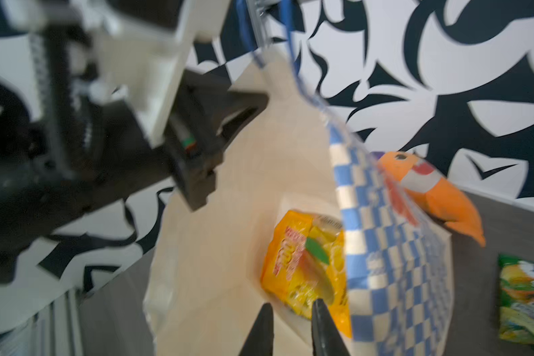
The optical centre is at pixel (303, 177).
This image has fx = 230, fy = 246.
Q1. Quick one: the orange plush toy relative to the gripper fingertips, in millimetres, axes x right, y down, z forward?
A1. (267, -14, 313)

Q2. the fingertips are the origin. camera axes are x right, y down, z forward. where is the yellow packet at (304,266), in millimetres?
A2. (12, 78, 261)

